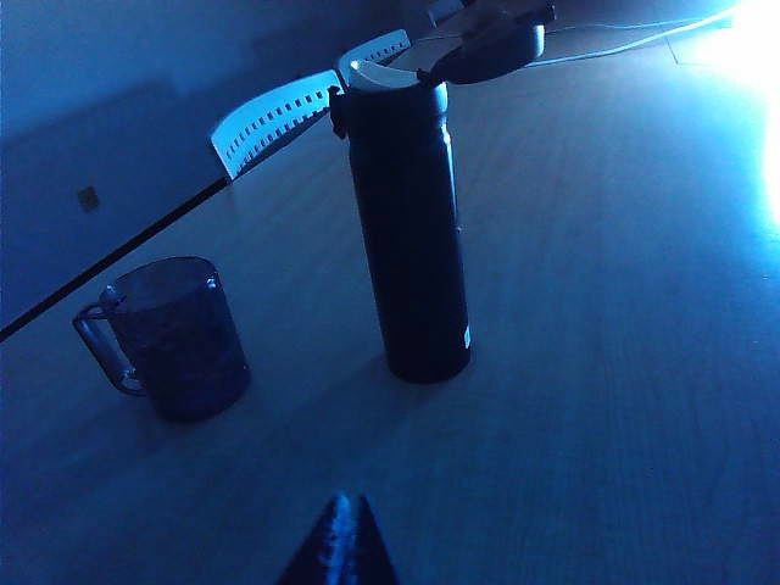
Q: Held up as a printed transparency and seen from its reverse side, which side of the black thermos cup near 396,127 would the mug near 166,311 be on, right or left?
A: right
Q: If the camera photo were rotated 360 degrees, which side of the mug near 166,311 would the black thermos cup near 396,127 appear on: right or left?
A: right
